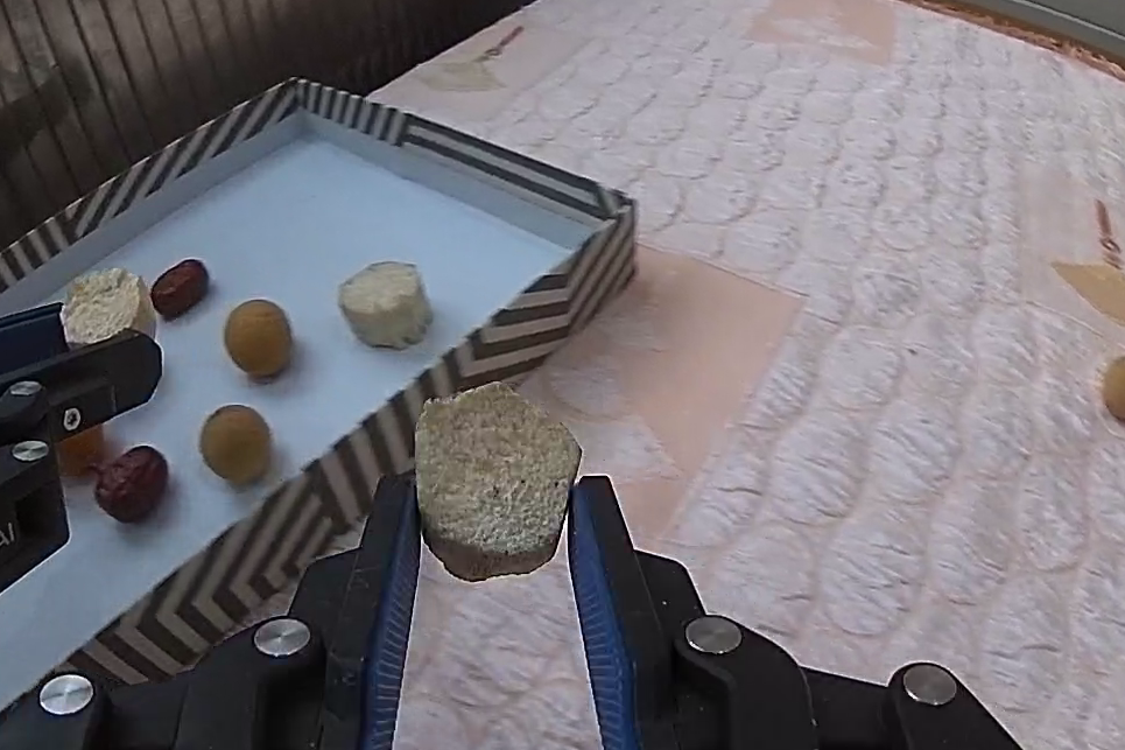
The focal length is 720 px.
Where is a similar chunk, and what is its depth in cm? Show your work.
Location: (496, 482)
Edge pixels: (416, 492), (578, 469)
Size in pixels = √((578 − 416)² + (492 − 469)²) = 164 px
Actual size ≈ 2.8 cm
Depth = focal length × actual size / size in pixels = 720 × 2.8 / 164 = 12.3 cm
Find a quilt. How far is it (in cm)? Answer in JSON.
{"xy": [884, 237], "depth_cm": 27.1}
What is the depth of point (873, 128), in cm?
33.7
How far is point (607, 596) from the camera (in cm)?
8.8
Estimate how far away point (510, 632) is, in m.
0.176
